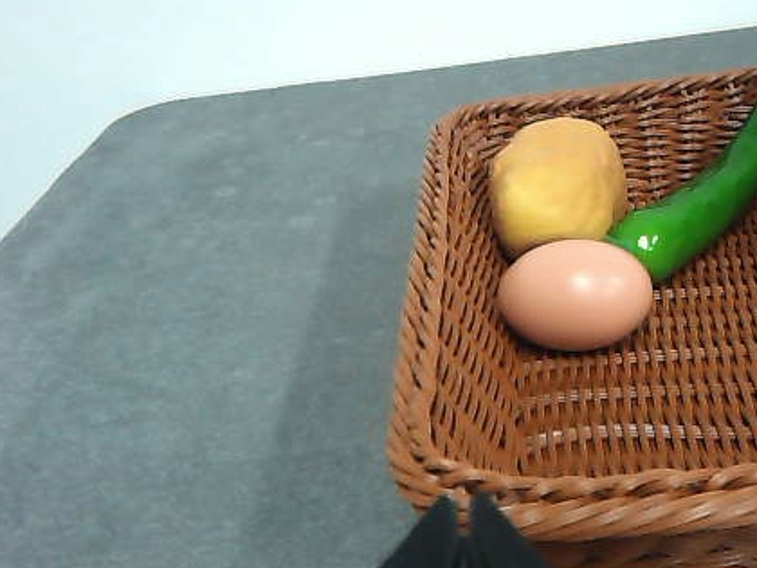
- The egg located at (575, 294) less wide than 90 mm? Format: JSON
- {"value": true}
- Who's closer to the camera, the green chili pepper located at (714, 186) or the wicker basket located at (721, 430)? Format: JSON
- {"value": "wicker basket"}
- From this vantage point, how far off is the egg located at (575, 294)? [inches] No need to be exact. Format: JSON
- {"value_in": 12}
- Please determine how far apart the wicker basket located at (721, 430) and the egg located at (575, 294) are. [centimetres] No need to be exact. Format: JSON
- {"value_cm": 7}
